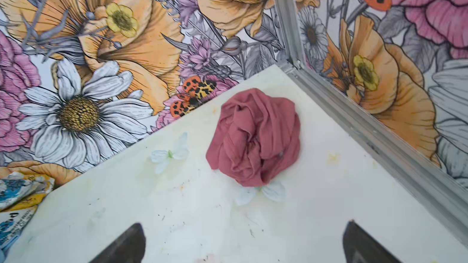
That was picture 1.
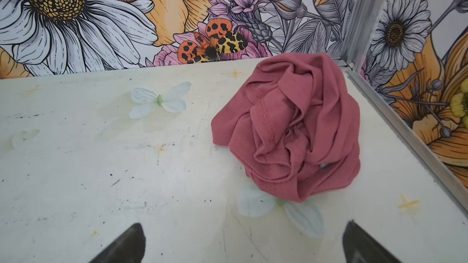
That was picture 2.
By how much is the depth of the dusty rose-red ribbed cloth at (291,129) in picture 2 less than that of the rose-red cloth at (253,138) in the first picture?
133 millimetres

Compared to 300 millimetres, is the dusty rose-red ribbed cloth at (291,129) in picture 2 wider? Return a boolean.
false

